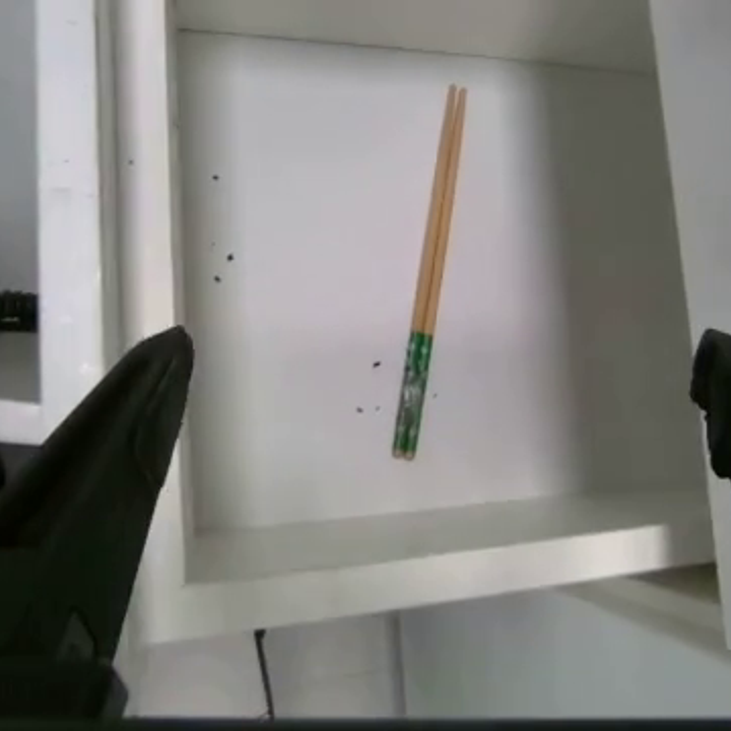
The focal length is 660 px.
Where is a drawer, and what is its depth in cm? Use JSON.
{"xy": [275, 98], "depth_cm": 38.4}
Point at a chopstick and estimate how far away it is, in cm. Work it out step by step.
Location: (455, 100)
Edges: (402, 458), (460, 89)
Size in pixels = √((460 - 402)² + (458 - 89)²) = 374 px
Actual size ≈ 22.8 cm
Distance from the camera = focal length × actual size / size in pixels = 660 × 22.8 / 374 = 40.2 cm
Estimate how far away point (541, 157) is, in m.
0.41
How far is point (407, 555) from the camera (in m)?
0.25
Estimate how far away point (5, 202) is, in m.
0.68
